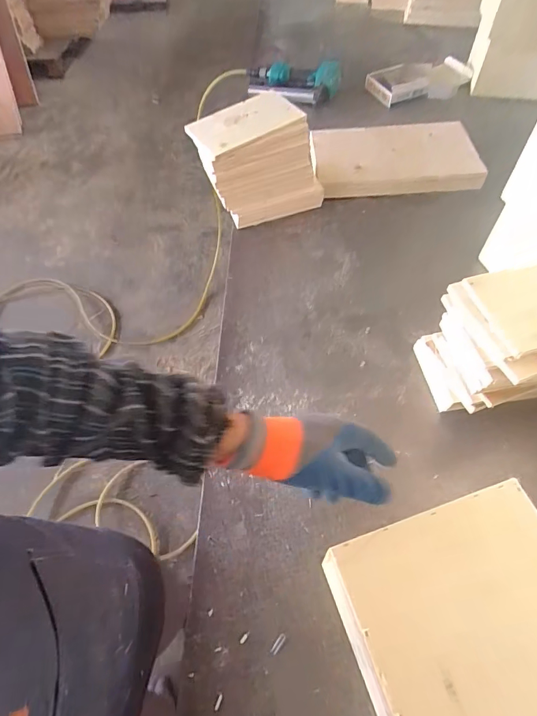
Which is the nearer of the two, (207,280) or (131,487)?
(131,487)

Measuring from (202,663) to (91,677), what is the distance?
0.374 feet

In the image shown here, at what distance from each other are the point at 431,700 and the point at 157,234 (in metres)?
2.05

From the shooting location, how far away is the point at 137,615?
0.54 metres

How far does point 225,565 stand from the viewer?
50.7cm

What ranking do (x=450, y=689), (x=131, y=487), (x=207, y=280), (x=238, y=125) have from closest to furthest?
(x=450, y=689), (x=238, y=125), (x=131, y=487), (x=207, y=280)

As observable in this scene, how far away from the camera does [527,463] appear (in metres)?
0.55

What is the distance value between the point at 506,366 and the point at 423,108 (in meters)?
1.00

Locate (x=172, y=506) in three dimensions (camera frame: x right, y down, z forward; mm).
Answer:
(-315, 489, 1353)

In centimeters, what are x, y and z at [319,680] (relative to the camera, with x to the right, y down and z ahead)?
(5.3, 34.1, 43.6)

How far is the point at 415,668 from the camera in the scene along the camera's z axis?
34.5cm

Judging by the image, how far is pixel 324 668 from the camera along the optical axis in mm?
441

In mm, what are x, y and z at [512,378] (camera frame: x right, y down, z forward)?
(268, 22, 453)

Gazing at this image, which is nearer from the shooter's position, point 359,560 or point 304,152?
point 359,560

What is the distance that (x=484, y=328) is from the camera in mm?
493

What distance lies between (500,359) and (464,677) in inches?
11.89

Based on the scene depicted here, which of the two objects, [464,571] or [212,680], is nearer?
[464,571]

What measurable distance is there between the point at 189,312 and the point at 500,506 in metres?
1.43

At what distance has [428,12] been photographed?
1529 millimetres

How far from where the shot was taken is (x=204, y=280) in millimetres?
1809

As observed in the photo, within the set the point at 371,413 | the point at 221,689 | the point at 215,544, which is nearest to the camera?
the point at 221,689

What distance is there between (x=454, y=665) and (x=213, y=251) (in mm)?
1782

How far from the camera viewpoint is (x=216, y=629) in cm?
46.9
